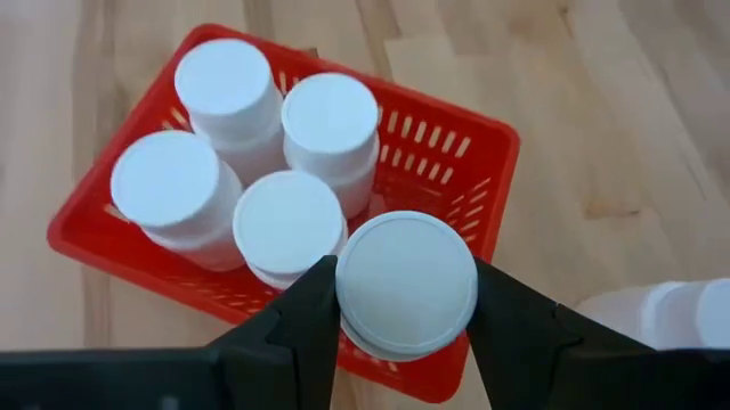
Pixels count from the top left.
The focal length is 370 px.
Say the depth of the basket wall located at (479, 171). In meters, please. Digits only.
0.169
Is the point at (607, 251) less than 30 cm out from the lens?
Yes
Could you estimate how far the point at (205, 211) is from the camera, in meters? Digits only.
0.123
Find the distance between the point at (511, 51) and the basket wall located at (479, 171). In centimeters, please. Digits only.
12.6
